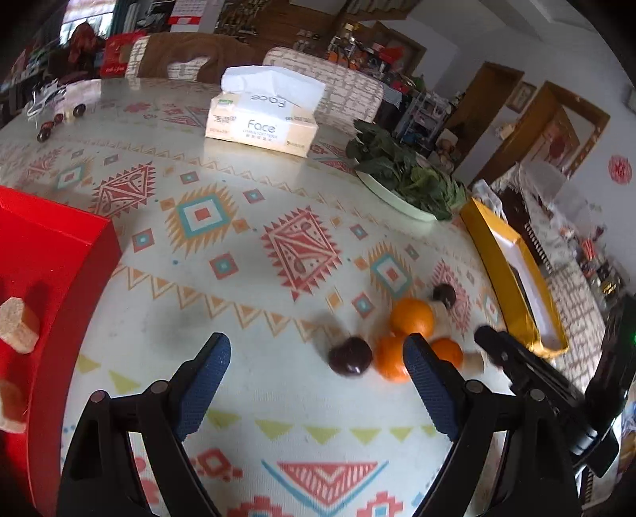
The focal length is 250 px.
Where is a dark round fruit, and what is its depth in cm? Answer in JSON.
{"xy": [349, 360], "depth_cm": 14.0}
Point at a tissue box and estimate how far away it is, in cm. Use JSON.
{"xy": [261, 121], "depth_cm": 25.0}
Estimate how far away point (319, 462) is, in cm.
11.2
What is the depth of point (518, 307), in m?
0.255
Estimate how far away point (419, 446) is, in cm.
13.5
